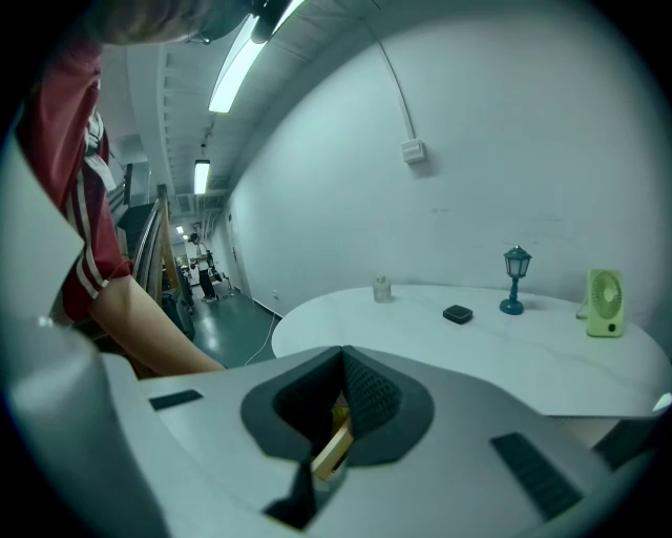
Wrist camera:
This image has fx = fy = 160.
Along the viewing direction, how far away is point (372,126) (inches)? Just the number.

26

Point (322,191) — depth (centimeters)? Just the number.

99

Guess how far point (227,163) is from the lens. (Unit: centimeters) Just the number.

219

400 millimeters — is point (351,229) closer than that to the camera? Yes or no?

no

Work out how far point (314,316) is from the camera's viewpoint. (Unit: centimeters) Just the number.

55

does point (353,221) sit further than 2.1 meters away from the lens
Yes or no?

no

